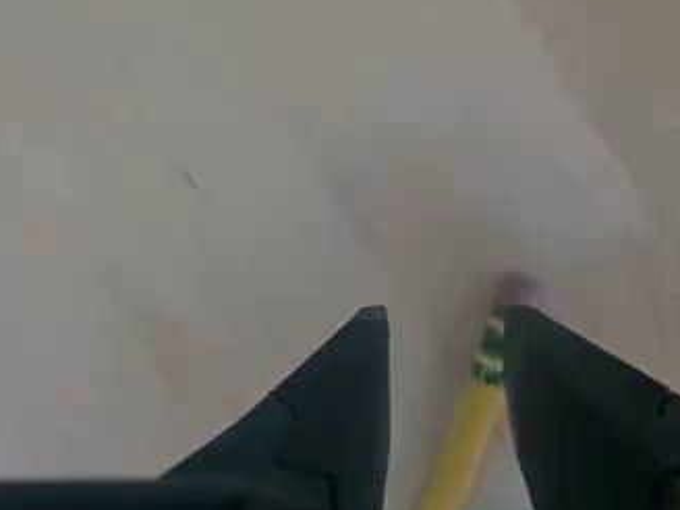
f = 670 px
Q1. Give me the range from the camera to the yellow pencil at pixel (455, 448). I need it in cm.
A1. Estimated at 11.7 centimetres.

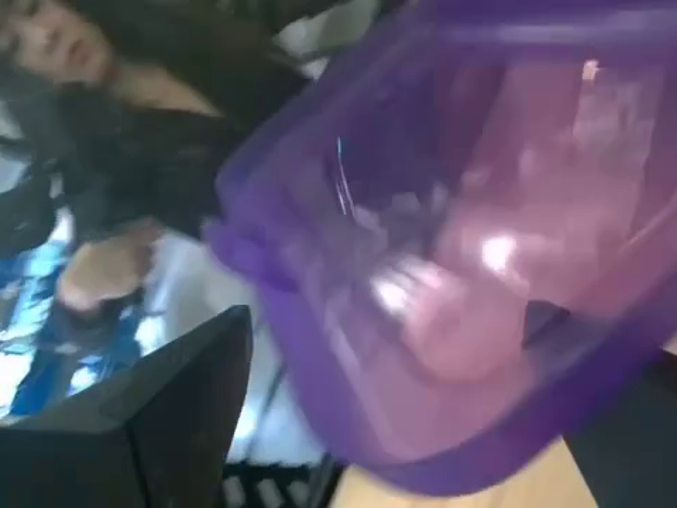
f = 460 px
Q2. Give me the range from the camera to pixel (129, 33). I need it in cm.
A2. Estimated at 60.2 centimetres.

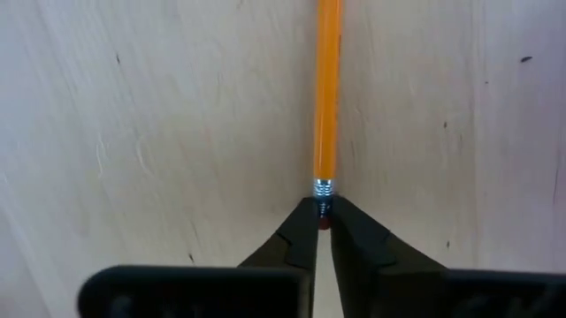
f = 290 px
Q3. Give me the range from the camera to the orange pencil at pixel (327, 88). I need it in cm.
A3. Estimated at 8.3 centimetres.

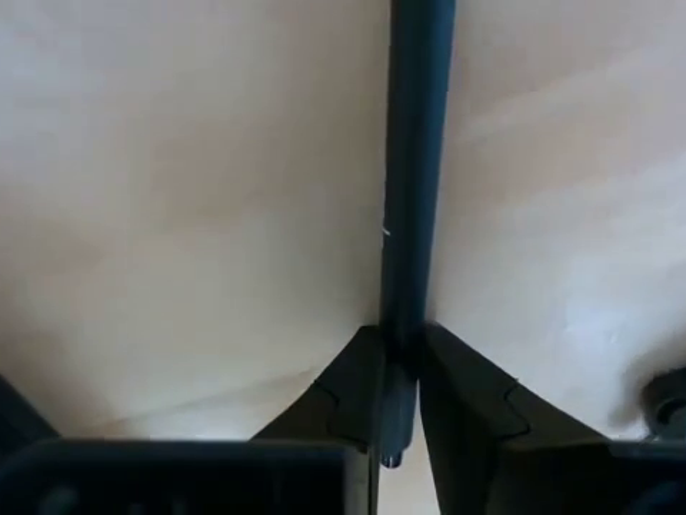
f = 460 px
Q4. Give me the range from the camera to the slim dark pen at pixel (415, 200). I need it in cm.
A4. Estimated at 10.0 centimetres.

